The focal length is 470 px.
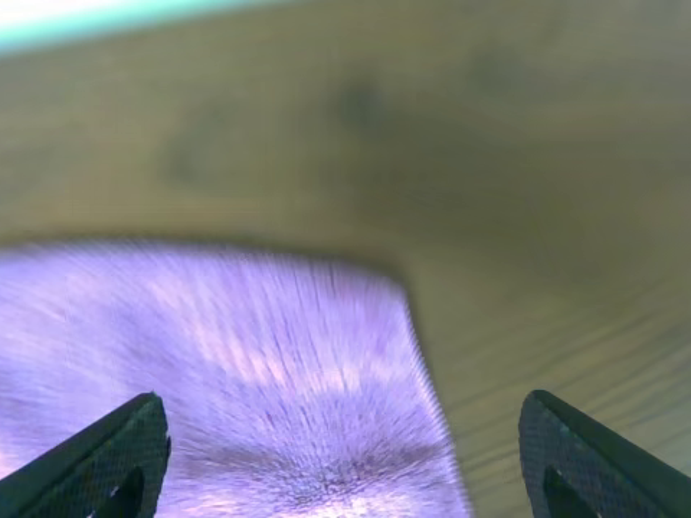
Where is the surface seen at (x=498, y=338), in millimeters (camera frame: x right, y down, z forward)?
(73, 38, 222)

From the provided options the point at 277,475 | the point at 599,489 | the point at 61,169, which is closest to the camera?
the point at 599,489

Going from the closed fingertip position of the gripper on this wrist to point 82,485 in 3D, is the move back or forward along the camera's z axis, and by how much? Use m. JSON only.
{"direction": "back", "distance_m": 0.028}

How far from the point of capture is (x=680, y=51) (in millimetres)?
251

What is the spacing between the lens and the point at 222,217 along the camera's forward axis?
22.7cm

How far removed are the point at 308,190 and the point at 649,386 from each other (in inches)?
7.37

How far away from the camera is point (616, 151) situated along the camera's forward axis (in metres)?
0.24

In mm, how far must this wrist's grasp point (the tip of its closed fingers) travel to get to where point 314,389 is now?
121

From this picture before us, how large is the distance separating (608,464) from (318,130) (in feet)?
0.66

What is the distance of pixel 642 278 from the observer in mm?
230

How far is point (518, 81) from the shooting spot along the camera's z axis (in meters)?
0.24

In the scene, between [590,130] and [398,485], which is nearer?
[398,485]

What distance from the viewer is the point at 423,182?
0.23 meters

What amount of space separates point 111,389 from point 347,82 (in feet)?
0.61

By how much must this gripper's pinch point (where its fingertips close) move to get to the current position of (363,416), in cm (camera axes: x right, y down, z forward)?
(1.0, 3.7, 11.7)

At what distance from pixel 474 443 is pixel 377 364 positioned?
0.06m

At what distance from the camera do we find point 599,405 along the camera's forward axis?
0.22 meters

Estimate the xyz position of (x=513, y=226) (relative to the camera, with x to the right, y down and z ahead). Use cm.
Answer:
(8.3, -1.6, 23.2)

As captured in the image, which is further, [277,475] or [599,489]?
[277,475]

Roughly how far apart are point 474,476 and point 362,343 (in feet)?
0.26

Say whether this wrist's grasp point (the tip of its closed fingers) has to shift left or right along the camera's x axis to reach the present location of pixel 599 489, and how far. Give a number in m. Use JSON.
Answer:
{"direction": "right", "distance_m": 0.038}

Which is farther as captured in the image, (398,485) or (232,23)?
(232,23)

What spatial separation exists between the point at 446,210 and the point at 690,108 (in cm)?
14.3

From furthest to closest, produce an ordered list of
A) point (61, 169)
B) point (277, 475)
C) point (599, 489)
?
point (61, 169) > point (277, 475) > point (599, 489)

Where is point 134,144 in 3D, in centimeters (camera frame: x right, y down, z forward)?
(-10.6, -5.8, 23.2)

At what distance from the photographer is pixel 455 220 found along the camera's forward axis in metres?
0.23

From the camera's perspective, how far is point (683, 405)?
0.22 meters
